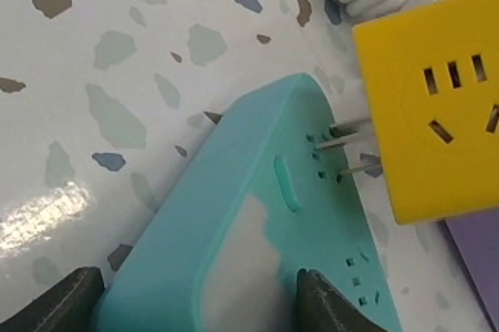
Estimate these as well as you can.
Prompt: To stop the yellow cube plug from being pushed sideways into the teal power strip, which side of the yellow cube plug should a stopper go on, right or left, as the camera sees it?
Response: Left

Prompt: If the yellow cube plug must leave the photo by the nearest side, which way does it travel, right or left?
Response: Right

